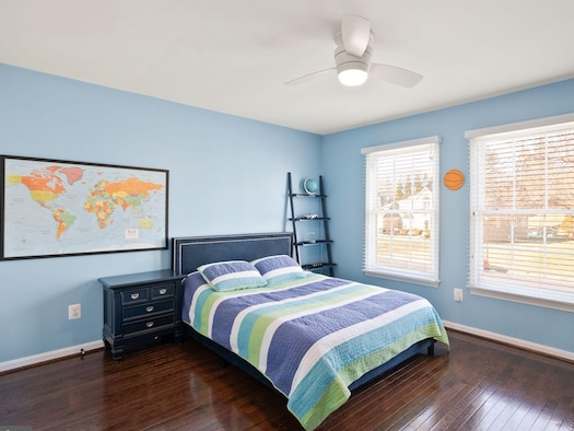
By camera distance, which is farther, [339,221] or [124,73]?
[339,221]

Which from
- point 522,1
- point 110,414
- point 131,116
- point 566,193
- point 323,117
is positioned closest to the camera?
point 522,1

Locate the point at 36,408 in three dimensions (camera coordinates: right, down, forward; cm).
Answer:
(-167, 129, 241)

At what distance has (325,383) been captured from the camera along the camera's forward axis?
2094 mm

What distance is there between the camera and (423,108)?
390cm

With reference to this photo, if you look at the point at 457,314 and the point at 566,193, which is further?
the point at 457,314

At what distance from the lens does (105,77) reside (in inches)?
125

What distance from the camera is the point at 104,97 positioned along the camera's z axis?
341 cm

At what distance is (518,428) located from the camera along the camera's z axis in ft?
6.78

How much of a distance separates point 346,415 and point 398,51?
2.59m

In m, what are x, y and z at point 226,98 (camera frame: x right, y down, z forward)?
(-0.63, -1.24, 3.71)

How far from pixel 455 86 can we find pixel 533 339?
2.52 meters

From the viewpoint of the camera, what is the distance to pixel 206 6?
2.06 metres

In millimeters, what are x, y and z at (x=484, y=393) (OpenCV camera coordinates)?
(1464, 1311, 2465)

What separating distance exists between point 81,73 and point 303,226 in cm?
315

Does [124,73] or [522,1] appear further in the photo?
[124,73]

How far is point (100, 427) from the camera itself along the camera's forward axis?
7.19 feet

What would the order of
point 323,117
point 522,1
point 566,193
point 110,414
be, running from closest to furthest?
point 522,1 → point 110,414 → point 566,193 → point 323,117

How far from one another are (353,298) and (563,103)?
257 cm

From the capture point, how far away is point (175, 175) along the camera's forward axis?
12.7 feet

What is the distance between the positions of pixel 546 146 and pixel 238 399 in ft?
11.3

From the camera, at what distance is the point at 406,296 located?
3.18 m

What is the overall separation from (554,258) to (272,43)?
10.2ft
